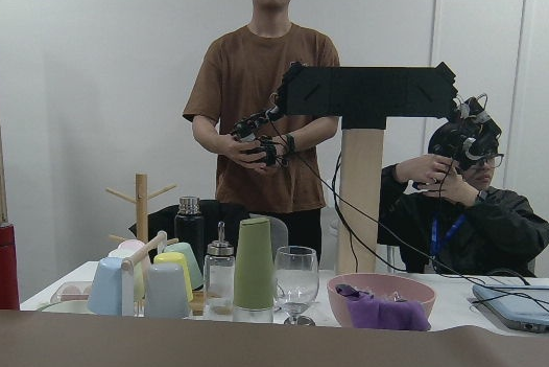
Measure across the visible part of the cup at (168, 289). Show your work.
Actual span ≈ 6.4 cm
Opposite edges: (146, 289), (186, 289)
Apparent span = 186 − 146 = 40 px
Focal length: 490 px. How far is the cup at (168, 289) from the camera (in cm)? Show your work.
Distance = focal length × actual span ÷ apparent span = 490 × 6.4 ÷ 40 = 78.4 cm
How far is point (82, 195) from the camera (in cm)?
265.6
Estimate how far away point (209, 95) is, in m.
1.749
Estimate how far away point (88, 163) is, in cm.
262.4
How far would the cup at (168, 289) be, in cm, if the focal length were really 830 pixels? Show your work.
Distance = focal length × actual span ÷ apparent span = 830 × 6.4 ÷ 40 = 132.8 cm
